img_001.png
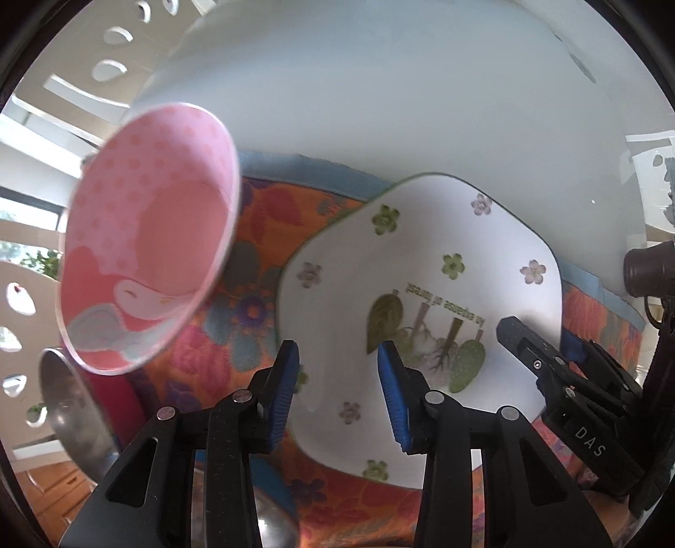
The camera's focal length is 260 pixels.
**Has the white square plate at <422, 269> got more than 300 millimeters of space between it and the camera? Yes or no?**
no

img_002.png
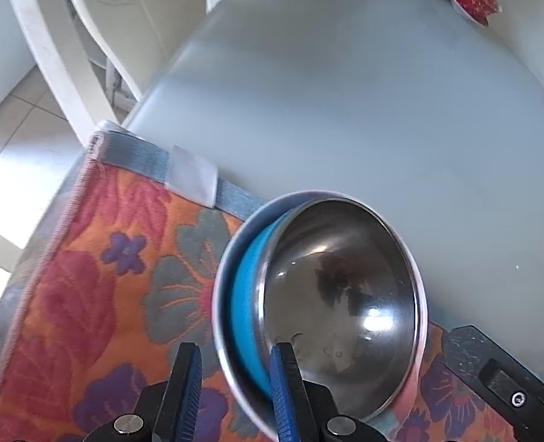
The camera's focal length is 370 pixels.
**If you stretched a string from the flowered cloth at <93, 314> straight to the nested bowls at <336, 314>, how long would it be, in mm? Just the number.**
124

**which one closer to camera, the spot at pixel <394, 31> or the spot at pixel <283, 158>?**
spot at pixel <283, 158>

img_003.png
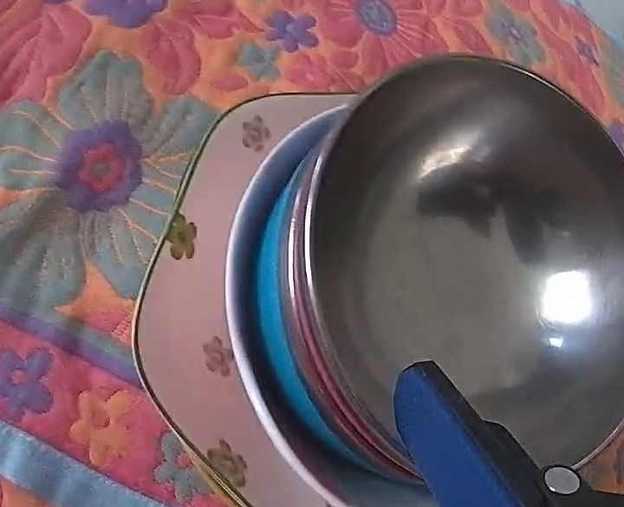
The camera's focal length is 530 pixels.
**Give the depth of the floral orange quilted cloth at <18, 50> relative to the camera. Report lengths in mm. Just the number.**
208

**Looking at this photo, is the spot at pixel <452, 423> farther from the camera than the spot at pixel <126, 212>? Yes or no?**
no

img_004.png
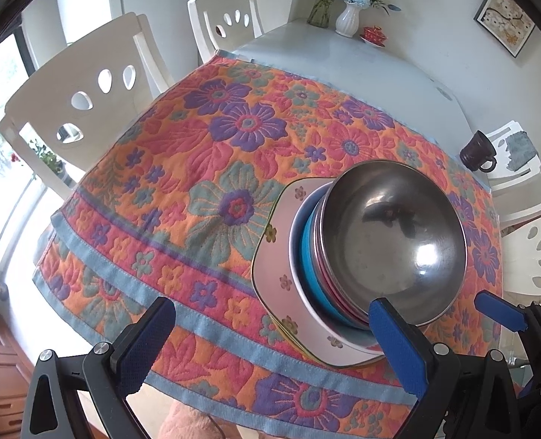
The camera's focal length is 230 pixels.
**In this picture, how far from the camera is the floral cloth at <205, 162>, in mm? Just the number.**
257

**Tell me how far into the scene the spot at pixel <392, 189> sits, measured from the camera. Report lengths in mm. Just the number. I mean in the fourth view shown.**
142

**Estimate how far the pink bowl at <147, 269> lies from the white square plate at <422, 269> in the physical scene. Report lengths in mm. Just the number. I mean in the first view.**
174

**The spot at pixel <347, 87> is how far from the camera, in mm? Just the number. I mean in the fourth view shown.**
405

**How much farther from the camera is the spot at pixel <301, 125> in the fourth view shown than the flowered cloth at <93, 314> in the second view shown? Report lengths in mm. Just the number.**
139

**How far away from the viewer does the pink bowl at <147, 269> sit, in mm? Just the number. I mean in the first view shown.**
140

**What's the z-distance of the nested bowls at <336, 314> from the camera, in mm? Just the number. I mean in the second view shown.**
174

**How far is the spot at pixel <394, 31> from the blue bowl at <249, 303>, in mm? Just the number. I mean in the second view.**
397

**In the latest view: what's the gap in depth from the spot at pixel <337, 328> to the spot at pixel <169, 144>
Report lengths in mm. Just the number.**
146

